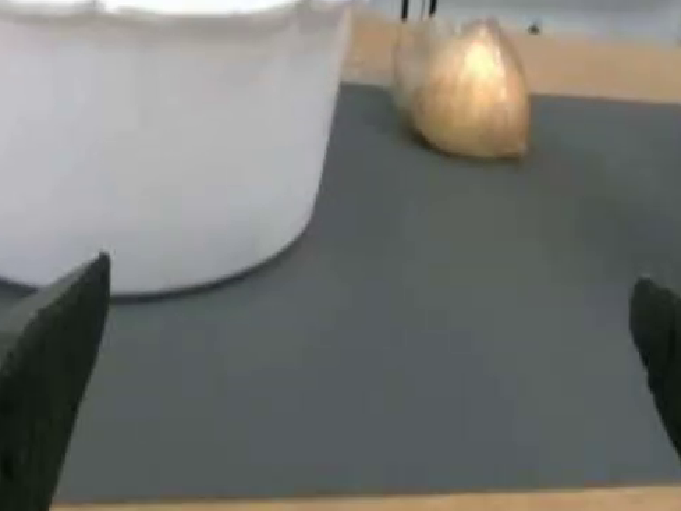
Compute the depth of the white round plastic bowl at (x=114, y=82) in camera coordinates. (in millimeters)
235 mm

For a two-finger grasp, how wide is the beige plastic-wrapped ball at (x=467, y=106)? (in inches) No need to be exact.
3 in

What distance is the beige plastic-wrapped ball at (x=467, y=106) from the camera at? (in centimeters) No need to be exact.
43 cm

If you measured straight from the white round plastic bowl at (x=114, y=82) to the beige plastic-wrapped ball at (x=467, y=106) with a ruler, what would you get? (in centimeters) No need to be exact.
26 cm

